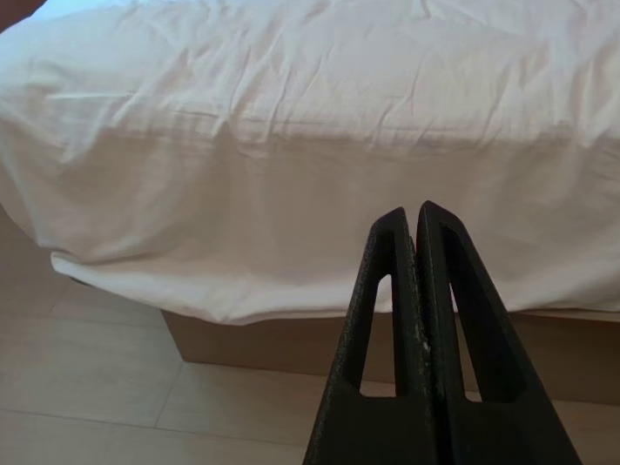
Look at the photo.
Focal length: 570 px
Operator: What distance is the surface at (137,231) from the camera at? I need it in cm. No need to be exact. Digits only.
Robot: 71
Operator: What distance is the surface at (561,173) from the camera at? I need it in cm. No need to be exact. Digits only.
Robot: 54
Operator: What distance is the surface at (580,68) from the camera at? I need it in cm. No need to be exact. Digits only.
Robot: 55
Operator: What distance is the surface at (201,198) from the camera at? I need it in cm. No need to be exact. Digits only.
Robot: 66
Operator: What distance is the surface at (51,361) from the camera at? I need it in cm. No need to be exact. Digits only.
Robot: 109
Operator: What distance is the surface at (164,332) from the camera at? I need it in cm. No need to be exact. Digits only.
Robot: 110
